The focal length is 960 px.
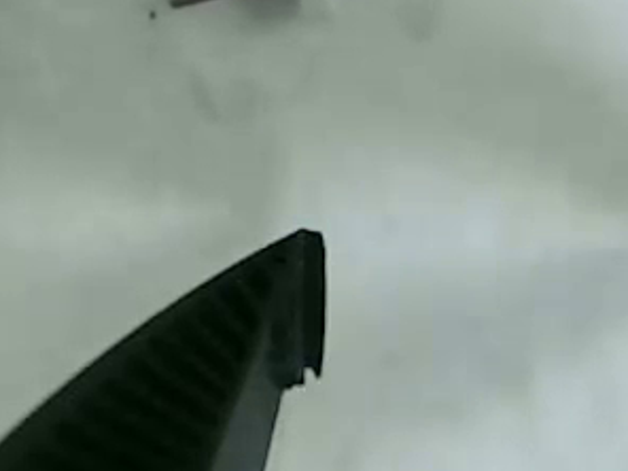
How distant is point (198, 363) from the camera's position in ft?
0.35

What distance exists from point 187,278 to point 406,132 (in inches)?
1.55

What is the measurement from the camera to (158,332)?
110 millimetres

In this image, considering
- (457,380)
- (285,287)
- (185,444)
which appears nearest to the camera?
(185,444)

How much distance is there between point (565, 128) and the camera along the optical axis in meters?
0.13

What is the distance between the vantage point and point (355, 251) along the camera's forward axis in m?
0.14

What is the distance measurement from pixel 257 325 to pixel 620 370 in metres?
0.06

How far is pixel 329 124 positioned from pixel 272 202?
15mm

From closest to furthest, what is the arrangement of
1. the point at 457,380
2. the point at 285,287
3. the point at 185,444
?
the point at 185,444, the point at 285,287, the point at 457,380

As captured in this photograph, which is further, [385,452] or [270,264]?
[385,452]

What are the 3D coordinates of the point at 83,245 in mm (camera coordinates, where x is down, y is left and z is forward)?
(1, 33, 142)

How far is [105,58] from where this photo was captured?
0.13 metres

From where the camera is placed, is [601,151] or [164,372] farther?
[601,151]

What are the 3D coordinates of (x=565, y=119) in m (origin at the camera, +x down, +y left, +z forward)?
(-0.015, -0.034, 0.128)

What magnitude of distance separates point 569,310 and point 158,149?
0.210 ft

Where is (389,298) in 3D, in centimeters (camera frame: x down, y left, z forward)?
(0.9, -1.1, 14.3)

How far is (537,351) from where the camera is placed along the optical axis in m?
0.15

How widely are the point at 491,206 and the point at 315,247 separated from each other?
0.088ft

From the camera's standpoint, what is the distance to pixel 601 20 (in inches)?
4.75

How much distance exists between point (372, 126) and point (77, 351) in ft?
0.19

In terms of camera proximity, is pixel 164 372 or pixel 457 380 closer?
pixel 164 372

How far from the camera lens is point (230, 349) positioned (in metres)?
0.11

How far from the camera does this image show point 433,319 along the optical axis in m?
0.14
